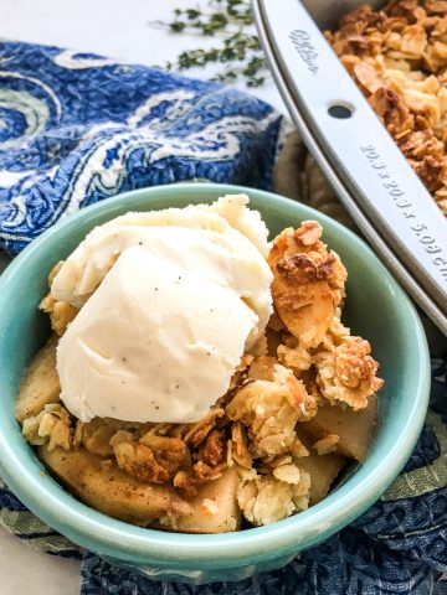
The point at [19, 217] is farther from the camera than the apple crisp at [240, 429] by 78 mm.
Along the camera's viewing axis, the scoop of vanilla ice cream is 340 mm out.
A straight line from the apple crisp at [240, 429] to the point at [235, 343] would be 23 mm long.
The distance between the camera and the point at [155, 311] comes out to 340 mm.
The point at [155, 311] lies at a distance from the scoop of vanilla ice cream at [163, 311] of about 2 mm.
The depth of the point at [36, 361] is 377 mm.
From where the picture was taken, the point at [235, 343] is about 344 mm away.
